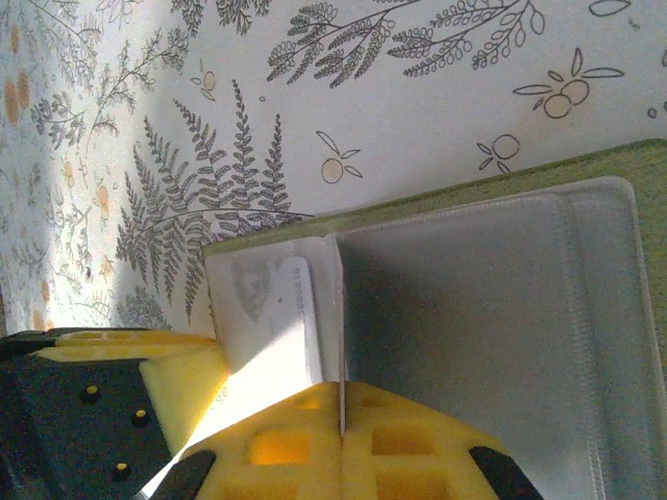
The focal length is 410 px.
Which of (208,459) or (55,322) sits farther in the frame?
(55,322)

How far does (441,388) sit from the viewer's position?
0.345ft

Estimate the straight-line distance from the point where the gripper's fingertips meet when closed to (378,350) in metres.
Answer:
0.026

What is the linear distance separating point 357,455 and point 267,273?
0.091m

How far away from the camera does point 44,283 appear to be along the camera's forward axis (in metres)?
0.349

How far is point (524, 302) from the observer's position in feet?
0.293

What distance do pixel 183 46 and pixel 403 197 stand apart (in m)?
0.123

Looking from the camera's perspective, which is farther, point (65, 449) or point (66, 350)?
point (66, 350)

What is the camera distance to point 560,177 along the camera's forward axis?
0.278 feet

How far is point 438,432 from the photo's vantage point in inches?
2.68

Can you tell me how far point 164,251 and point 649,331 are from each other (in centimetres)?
19.2

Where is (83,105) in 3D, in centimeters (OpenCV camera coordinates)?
(-15.3, -8.7, 24.4)

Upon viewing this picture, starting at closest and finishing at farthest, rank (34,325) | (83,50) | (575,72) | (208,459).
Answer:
1. (208,459)
2. (575,72)
3. (83,50)
4. (34,325)

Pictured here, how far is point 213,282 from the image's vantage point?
173 mm

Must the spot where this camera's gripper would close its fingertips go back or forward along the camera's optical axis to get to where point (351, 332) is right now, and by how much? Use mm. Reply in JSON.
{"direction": "forward", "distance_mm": 27}

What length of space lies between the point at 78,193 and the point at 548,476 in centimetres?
29.6

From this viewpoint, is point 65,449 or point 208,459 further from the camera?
point 65,449

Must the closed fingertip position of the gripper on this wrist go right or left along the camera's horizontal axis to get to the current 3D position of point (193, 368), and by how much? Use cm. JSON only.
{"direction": "left", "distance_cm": 5.5}

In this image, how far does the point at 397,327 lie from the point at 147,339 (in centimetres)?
11.1

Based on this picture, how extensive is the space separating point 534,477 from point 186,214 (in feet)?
0.528

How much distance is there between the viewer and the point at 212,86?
159mm

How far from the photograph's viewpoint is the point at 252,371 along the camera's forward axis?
0.160 m

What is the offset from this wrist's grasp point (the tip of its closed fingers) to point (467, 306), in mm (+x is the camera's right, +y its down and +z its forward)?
(30, -22, 5)

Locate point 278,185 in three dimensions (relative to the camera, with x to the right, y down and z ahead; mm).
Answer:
(-20, -22, 142)

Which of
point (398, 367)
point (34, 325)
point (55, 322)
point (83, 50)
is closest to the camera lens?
point (398, 367)

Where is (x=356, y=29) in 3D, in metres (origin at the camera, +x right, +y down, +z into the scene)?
(0.006, -0.062, 0.113)

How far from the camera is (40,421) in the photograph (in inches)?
4.72
